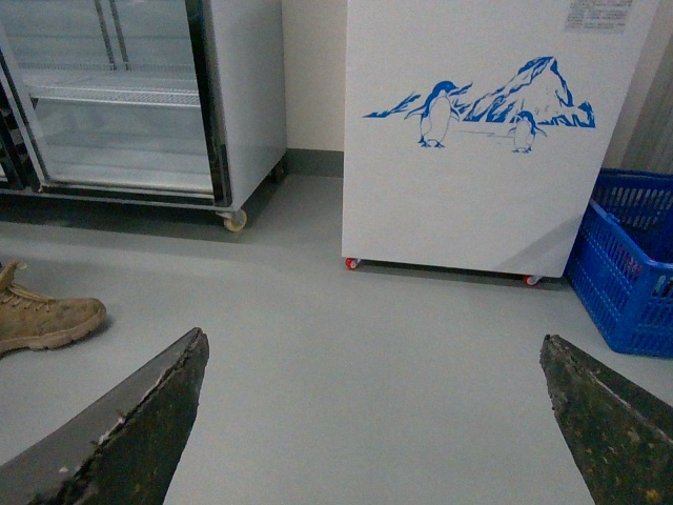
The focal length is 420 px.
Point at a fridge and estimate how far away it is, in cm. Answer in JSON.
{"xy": [485, 104], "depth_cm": 75.2}
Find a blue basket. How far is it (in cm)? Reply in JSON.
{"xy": [620, 268], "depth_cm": 77.7}
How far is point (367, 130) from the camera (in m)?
0.806
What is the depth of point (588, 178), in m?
0.793
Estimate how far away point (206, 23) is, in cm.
82.6
